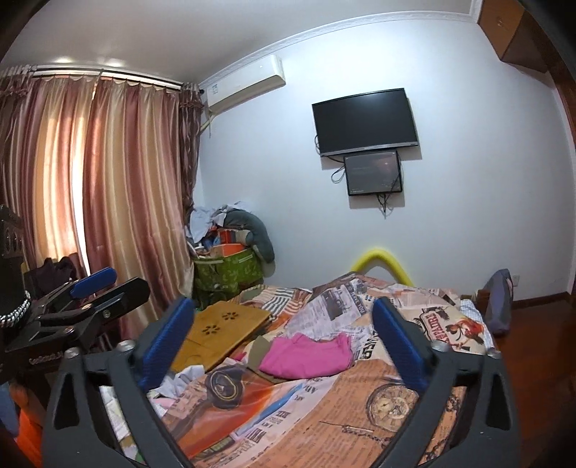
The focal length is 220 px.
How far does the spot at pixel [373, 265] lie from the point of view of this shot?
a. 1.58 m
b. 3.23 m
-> a
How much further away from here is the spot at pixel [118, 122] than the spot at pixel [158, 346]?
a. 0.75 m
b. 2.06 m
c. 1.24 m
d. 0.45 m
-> c
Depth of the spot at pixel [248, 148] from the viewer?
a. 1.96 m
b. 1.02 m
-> a
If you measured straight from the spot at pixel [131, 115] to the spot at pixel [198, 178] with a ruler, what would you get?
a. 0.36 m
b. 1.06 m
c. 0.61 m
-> b
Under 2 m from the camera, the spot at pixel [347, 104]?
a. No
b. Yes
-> b
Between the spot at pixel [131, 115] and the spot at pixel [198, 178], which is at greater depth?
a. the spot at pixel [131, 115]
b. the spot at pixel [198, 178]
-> b
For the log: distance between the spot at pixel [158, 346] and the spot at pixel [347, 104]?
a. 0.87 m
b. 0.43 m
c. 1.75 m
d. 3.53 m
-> c
